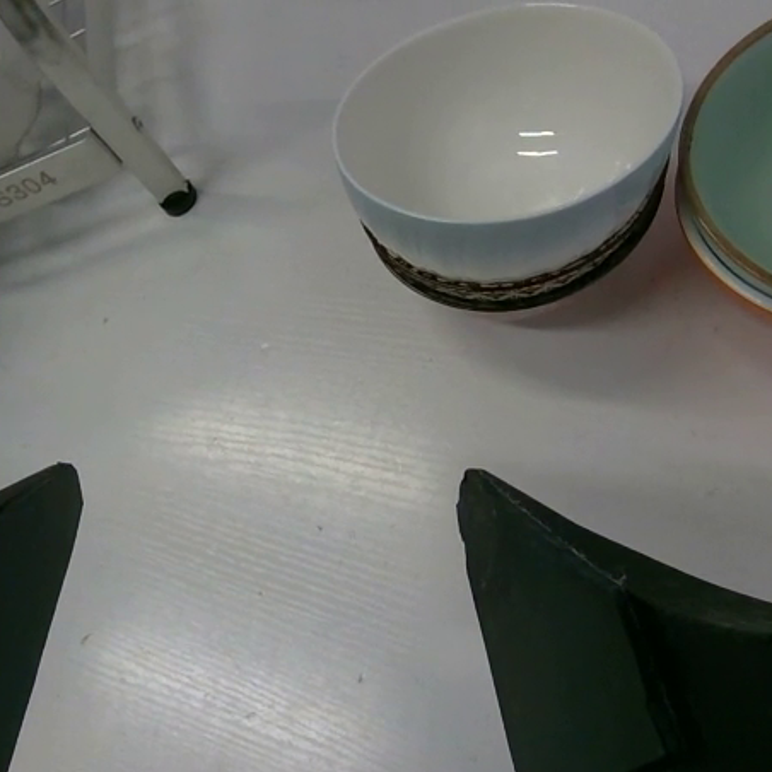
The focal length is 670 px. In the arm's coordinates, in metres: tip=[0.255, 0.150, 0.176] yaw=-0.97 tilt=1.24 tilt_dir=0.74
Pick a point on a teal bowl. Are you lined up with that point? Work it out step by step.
Teal bowl: at (771, 164)
Spot straight below the gripper: (423, 558)
Offset right in the image: about 0.157 m
Offset up in the image: about 0.153 m
Image right, in the arm's axes = (cos(yaw), sin(yaw)) = (cos(-0.97), sin(-0.97)) = (0.565, -0.825)
Image up, in the arm's axes = (-sin(yaw), cos(yaw)) = (0.825, 0.565)
Move = offset right * image right + offset up * image up = 0.157 * (0.565, -0.825) + 0.153 * (0.825, 0.565) = (0.215, -0.043) m
New position = tip + move = (0.255, 0.150) + (0.215, -0.043) = (0.470, 0.107) m
Distance to move = sqrt(0.215^2 + (-0.043)^2) = 0.219 m
Lined up (within 0.02 m)? 0.219 >= 0.02, so no
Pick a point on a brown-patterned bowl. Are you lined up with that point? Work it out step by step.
Brown-patterned bowl: at (514, 280)
Spot straight below the gripper: (423, 558)
Offset right in the image: about 0.054 m
Offset up in the image: about 0.087 m
Image right, in the arm's axes = (cos(yaw), sin(yaw)) = (cos(-0.97), sin(-0.97)) = (0.565, -0.825)
Image up, in the arm's axes = (-sin(yaw), cos(yaw)) = (0.825, 0.565)
Move = offset right * image right + offset up * image up = 0.054 * (0.565, -0.825) + 0.087 * (0.825, 0.565) = (0.102, 0.005) m
New position = tip + move = (0.255, 0.150) + (0.102, 0.005) = (0.357, 0.155) m
Distance to move = sqrt(0.102^2 + 0.005^2) = 0.102 m
Lined up (within 0.02 m)? 0.102 >= 0.02, so no
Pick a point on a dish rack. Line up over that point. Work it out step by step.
Dish rack: at (2, 198)
Spot straight below the gripper: (423, 558)
Offset right in the image: about -0.209 m
Offset up in the image: about 0.196 m
Image right, in the arm's axes = (cos(yaw), sin(yaw)) = (cos(-0.97), sin(-0.97)) = (0.565, -0.825)
Image up, in the arm's axes = (-sin(yaw), cos(yaw)) = (0.825, 0.565)
Move = offset right * image right + offset up * image up = -0.209 * (0.565, -0.825) + 0.196 * (0.825, 0.565) = (0.044, 0.283) m
New position = tip + move = (0.255, 0.150) + (0.044, 0.283) = (0.299, 0.433) m
Distance to move = sqrt(0.044^2 + 0.283^2) = 0.286 m
Lined up before moving (within 0.02 m)? 0.286 >= 0.02, so no
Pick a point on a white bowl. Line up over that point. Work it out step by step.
White bowl: at (506, 113)
Spot straight below the gripper: (423, 558)
Offset right in the image: about 0.059 m
Offset up in the image: about 0.163 m
Image right, in the arm's axes = (cos(yaw), sin(yaw)) = (cos(-0.97), sin(-0.97)) = (0.565, -0.825)
Image up, in the arm's axes = (-sin(yaw), cos(yaw)) = (0.825, 0.565)
Move = offset right * image right + offset up * image up = 0.059 * (0.565, -0.825) + 0.163 * (0.825, 0.565) = (0.168, 0.043) m
New position = tip + move = (0.255, 0.150) + (0.168, 0.043) = (0.423, 0.193) m
Distance to move = sqrt(0.168^2 + 0.043^2) = 0.173 m
Lined up before moving (within 0.02 m)? 0.173 >= 0.02, so no
